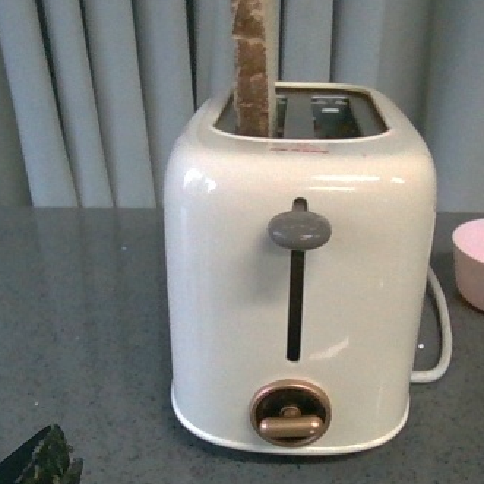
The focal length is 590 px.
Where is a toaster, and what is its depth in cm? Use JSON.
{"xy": [300, 230], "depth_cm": 21.4}
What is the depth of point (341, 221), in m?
0.237
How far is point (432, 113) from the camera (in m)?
0.617
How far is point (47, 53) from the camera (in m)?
0.585
